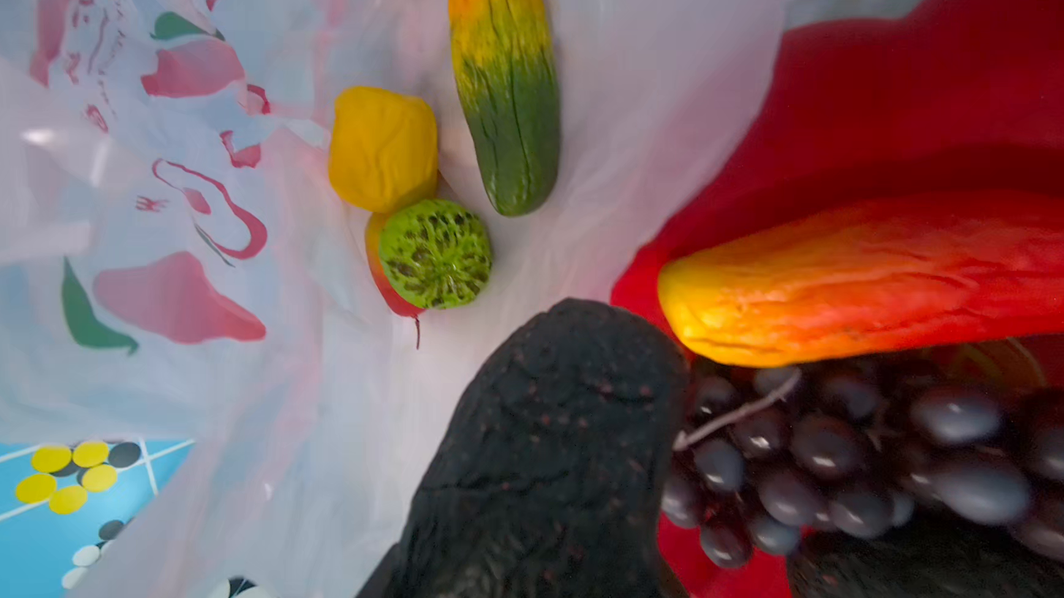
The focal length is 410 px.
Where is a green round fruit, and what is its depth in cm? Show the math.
Pixel: (433, 248)
Edge pixels: (383, 269), (489, 240)
Apparent size = √((489 − 383)² + (269 − 240)²) = 110 px
Actual size ≈ 6.8 cm
Depth = focal length × actual size / apparent size = 410 × 6.8 / 110 = 25.3 cm
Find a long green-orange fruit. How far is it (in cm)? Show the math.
Pixel: (502, 44)
Edge pixels: (459, 97), (557, 84)
Apparent size = √((557 − 459)² + (97 − 84)²) = 99 px
Actual size ≈ 5.0 cm
Depth = focal length × actual size / apparent size = 410 × 5.0 / 99 = 20.7 cm
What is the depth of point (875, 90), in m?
0.120
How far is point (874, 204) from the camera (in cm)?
13.1
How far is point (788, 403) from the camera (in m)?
0.147
